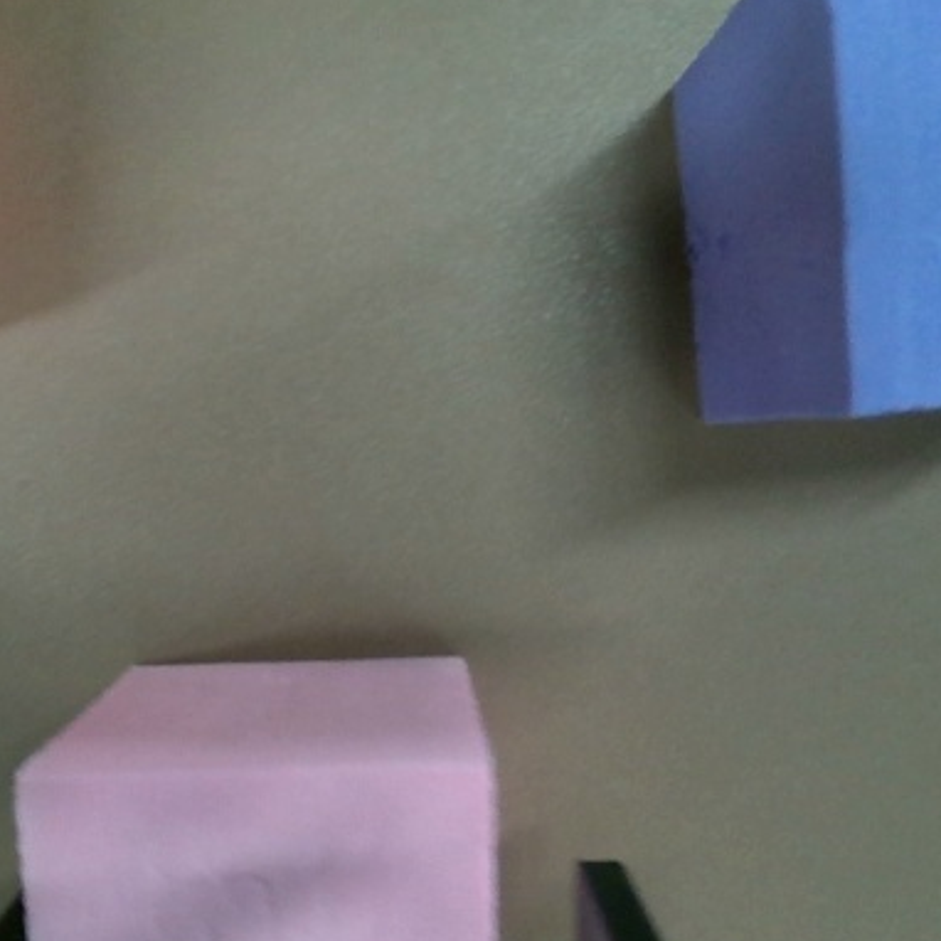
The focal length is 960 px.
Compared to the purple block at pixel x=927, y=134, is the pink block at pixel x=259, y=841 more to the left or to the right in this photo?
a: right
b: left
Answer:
b: left
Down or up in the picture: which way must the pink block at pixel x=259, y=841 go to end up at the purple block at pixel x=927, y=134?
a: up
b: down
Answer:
a: up
